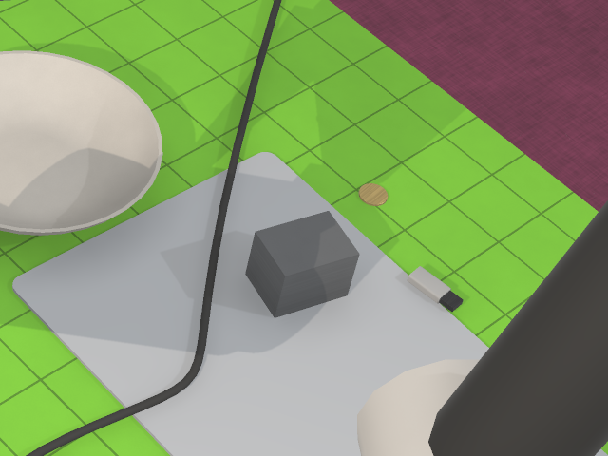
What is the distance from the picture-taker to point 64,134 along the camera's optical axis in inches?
52.69

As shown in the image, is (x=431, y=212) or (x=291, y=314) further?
(x=431, y=212)

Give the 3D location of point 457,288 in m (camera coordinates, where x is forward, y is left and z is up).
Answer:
(1.308, -0.110, -0.043)

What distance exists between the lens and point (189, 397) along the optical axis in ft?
3.918

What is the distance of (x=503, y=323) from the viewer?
129.3cm

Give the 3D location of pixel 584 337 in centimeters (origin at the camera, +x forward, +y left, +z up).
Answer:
(81.8, -12.5, -4.9)

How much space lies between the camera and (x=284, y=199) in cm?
133.5

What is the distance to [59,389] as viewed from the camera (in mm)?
1183

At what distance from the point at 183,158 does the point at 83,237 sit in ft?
0.373

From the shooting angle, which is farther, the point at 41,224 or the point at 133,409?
the point at 41,224

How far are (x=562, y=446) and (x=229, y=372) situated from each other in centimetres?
39.5

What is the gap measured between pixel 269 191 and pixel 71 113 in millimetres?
156

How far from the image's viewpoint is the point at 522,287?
132.1cm

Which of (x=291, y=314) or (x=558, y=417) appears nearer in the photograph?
(x=558, y=417)

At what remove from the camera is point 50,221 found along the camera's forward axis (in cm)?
127.4

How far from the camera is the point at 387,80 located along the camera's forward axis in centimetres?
145.1

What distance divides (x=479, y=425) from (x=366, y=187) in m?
0.503
